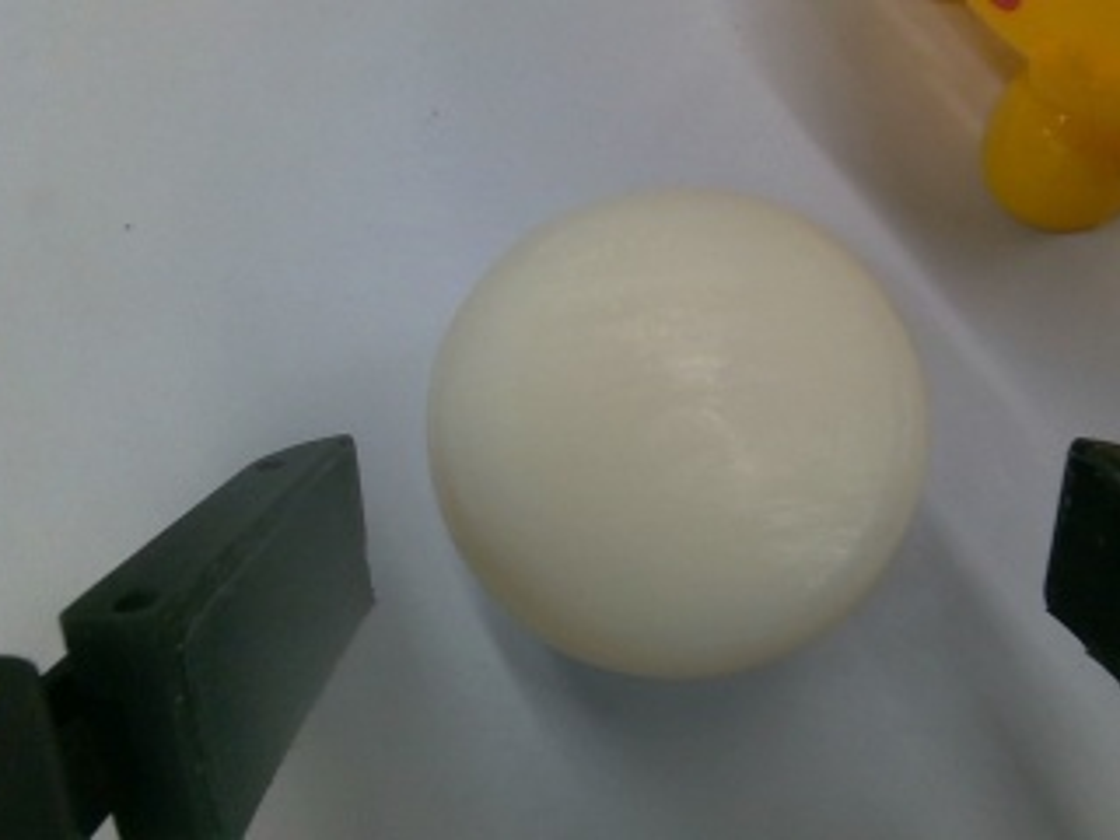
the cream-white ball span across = 2.5 inches
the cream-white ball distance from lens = 3.7 inches
